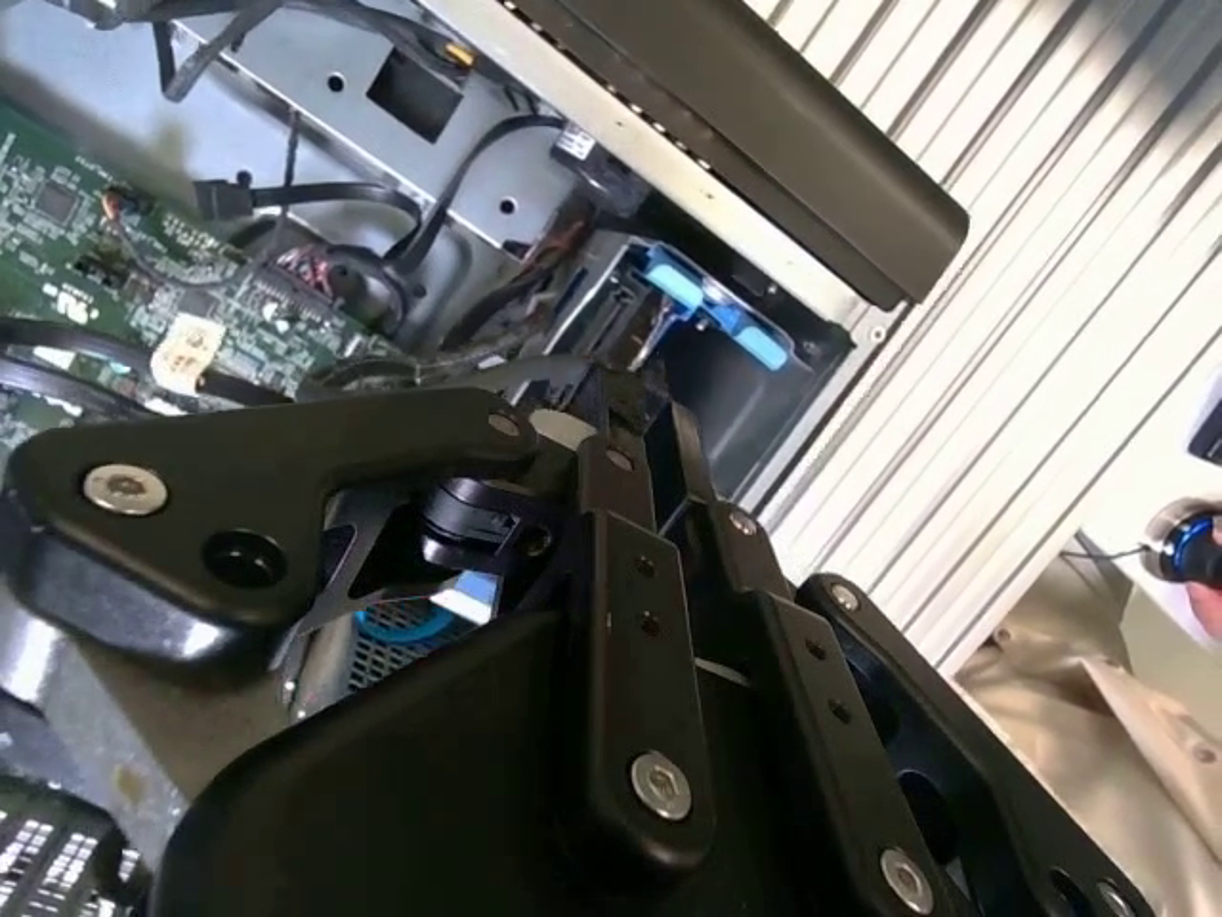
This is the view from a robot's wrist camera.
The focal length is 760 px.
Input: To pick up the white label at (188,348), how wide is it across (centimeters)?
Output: 1.3cm.
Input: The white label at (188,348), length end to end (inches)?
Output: 0.8in.
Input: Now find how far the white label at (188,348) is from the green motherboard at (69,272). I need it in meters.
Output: 0.140m.
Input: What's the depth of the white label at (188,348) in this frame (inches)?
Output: 8.1in.
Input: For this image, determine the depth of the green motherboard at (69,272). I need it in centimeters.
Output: 29.5cm.
